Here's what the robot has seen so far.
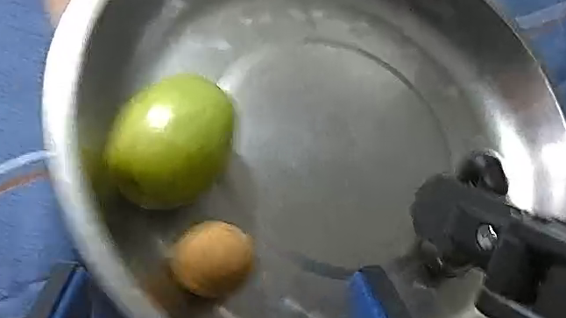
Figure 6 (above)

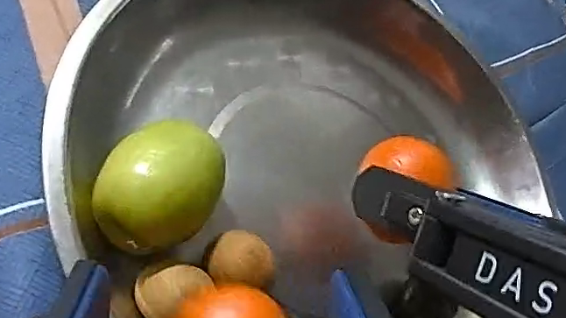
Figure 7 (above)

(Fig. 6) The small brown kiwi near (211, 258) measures 0.03 m across.
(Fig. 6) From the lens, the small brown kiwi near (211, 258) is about 0.17 m away.
